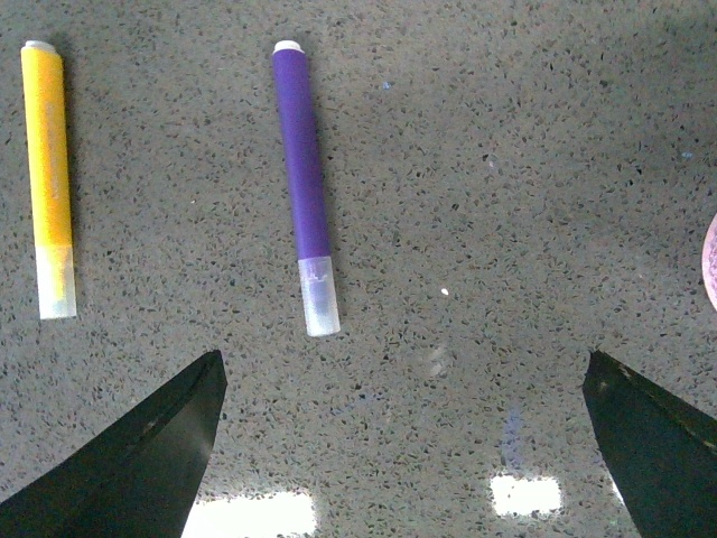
how long the yellow pen at <43, 86> in real life
(in centimeters) Return JSON.

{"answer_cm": 13.1}

how long the purple pen at <297, 118> in real life
(in centimeters) Return JSON.

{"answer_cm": 13.0}

I want to know how far the yellow pen at <43, 86> is from the purple pen at <297, 118>. (in centimeters) Return JSON.

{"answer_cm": 12.4}

I need the width of the purple pen at <297, 118>. (in centimeters) Return JSON.

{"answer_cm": 1.4}

